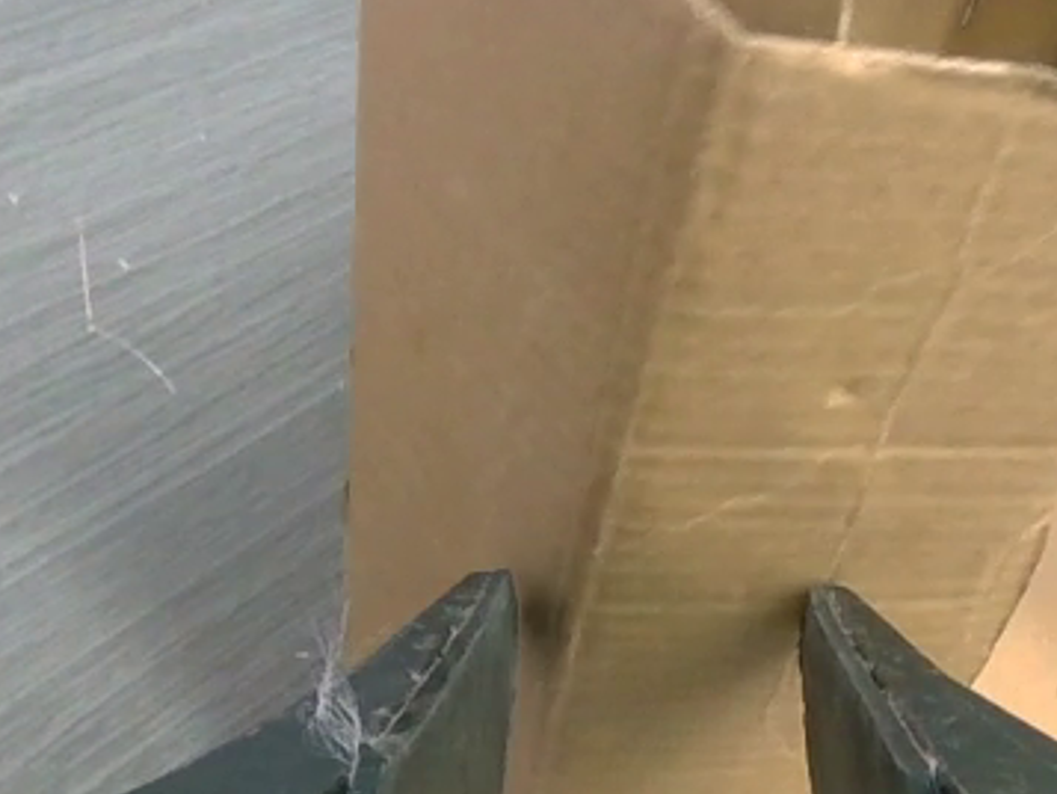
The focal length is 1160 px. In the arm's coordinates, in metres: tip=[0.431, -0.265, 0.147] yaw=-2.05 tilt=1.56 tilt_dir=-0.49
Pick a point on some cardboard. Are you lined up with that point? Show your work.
Cardboard: pixel (759, 294)
Going straight down, the gripper lands at: (647, 593)
Gap right in the picture ≈ -0.005 m, ignoring height (the point only appears right of the landing spot because of the viewpoint)
Gap up in the picture ≈ 0.003 m
Picture right, in the arm's axes = (cos(yaw), sin(yaw)) = (cos(-2.05), sin(-2.05)) = (-0.461, -0.887)
Picture up, in the arm's axes = (-sin(yaw), cos(yaw)) = (0.887, -0.461)
Move = gap right · picture right + gap up · picture up = -0.005 · (-0.461, -0.887) + 0.003 · (0.887, -0.461) = (0.005, 0.003) m
Target = tip + move = (0.431, -0.265) + (0.005, 0.003) = (0.436, -0.262) m
Distance to move = √(0.005² + 0.003²) = 0.006 m
Lined up (within 0.02 m)? 0.006 < 0.02, so yes
